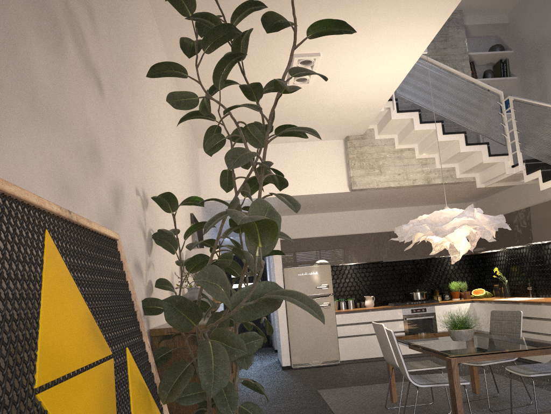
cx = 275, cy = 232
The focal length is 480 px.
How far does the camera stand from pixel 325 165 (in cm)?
727

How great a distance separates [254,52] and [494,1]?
4.99 m

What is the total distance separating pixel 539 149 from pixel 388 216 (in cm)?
366

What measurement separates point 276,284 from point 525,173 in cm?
561

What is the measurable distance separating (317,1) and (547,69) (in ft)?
15.8

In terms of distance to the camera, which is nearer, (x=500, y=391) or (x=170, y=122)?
(x=170, y=122)

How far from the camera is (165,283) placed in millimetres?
2866

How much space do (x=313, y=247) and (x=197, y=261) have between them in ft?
19.6

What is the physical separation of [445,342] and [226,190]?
300 cm

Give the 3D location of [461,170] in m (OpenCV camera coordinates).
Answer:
(2.77, -0.94, 7.08)

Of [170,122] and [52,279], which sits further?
[170,122]

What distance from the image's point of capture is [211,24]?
2401 mm

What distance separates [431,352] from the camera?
415 centimetres

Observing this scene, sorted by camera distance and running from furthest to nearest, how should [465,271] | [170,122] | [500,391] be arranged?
[465,271] → [500,391] → [170,122]

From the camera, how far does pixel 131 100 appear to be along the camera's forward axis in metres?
2.67

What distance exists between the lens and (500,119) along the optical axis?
6.39 m

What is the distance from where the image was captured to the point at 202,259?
278cm

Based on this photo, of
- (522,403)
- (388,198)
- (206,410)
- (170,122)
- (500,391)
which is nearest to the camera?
(206,410)

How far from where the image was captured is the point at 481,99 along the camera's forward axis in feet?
21.0

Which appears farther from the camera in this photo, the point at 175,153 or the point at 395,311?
the point at 395,311

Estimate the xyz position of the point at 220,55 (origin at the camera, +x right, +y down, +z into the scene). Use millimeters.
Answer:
(-511, -1662, 4458)

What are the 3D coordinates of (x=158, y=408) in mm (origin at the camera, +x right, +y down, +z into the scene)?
(-430, 644, 1751)

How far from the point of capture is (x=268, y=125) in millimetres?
1832
